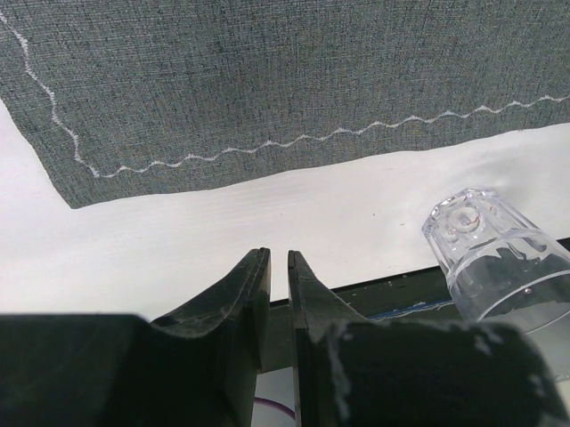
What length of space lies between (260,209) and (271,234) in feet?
0.087

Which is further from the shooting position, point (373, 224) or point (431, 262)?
point (431, 262)

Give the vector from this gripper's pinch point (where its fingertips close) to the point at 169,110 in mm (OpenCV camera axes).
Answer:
(-56, -70, 27)

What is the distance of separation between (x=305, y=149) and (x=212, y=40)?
78 millimetres

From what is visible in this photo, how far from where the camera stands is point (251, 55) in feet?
0.543

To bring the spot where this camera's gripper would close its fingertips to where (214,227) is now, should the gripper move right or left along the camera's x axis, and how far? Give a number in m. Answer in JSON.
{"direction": "left", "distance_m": 0.046}

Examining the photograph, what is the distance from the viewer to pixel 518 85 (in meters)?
0.205

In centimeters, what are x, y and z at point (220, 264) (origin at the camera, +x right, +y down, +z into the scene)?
(-5.2, 3.6, 26.5)

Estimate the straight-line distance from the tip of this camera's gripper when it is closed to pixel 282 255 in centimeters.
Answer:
12.4

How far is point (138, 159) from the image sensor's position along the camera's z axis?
19.1 cm

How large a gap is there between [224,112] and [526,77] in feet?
0.579

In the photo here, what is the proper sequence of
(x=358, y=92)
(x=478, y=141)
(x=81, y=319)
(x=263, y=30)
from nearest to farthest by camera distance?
(x=81, y=319) → (x=263, y=30) → (x=358, y=92) → (x=478, y=141)

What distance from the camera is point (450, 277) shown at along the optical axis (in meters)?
0.242

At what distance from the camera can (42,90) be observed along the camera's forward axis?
0.158 metres

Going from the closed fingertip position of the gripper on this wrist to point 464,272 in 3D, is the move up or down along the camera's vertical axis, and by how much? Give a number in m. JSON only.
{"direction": "down", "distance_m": 0.021}

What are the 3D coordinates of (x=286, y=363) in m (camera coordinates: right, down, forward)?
(-0.003, 0.169, 0.400)

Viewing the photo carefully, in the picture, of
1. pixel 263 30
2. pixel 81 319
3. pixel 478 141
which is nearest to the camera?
pixel 81 319

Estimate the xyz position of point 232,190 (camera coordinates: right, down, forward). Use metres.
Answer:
(-0.035, -0.016, 0.219)

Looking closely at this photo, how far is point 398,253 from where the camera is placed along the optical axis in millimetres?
300

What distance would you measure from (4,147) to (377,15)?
19.5 centimetres

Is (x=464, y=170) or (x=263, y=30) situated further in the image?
(x=464, y=170)

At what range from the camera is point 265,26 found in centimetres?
15.8

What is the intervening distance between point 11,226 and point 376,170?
228 mm

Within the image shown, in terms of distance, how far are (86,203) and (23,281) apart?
0.092 metres

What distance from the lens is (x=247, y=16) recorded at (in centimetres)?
15.4

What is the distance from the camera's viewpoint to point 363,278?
31.6cm

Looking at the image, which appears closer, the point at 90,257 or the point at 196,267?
the point at 90,257
